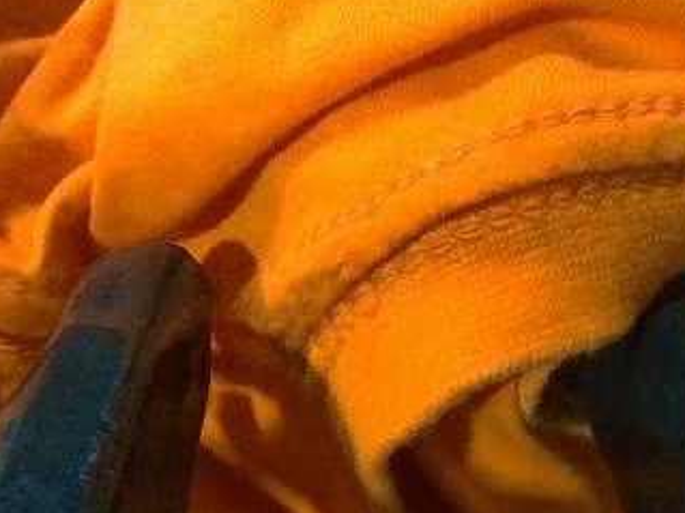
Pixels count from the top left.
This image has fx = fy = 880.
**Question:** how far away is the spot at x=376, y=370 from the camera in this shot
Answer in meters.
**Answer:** 0.09

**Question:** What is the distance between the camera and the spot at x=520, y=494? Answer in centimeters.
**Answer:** 9

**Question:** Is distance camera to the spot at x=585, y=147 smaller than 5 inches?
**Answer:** yes

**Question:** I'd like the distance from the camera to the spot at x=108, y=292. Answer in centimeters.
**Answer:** 9

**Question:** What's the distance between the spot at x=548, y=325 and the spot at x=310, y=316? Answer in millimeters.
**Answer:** 26

